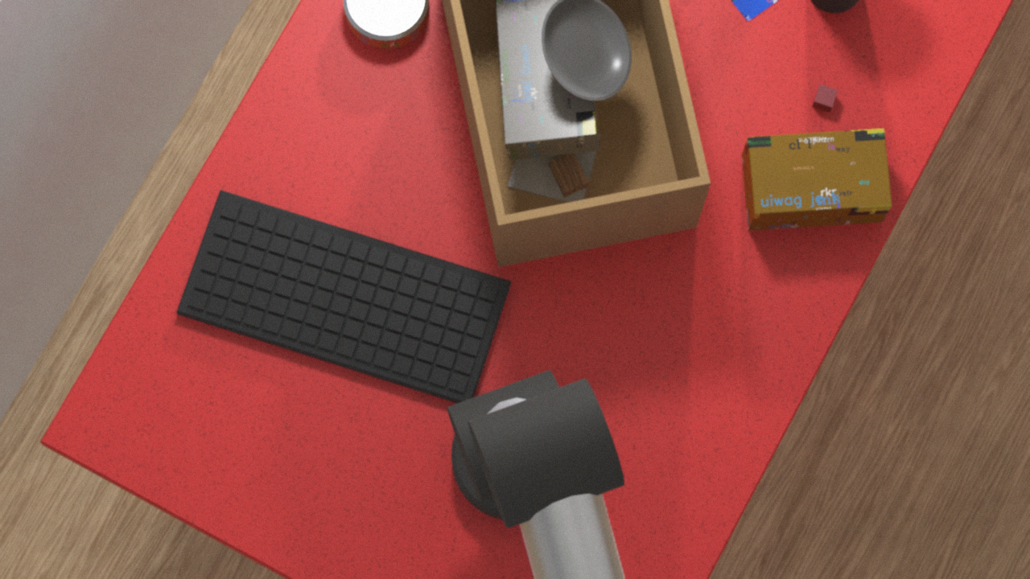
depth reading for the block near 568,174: 2.5 m
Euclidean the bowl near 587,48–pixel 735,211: 0.2 m
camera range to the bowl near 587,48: 2.5 m
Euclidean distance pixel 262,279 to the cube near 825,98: 0.6 m
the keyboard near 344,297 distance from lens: 2.5 m
